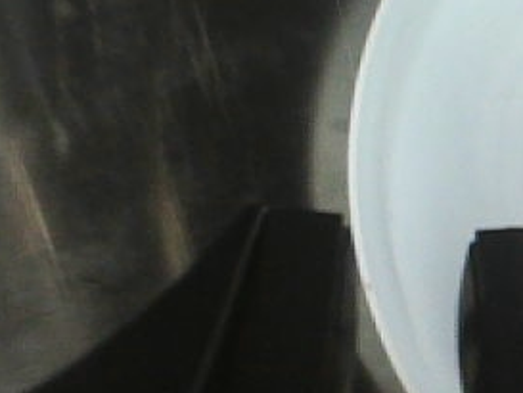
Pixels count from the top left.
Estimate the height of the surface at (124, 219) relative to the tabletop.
0.0 cm
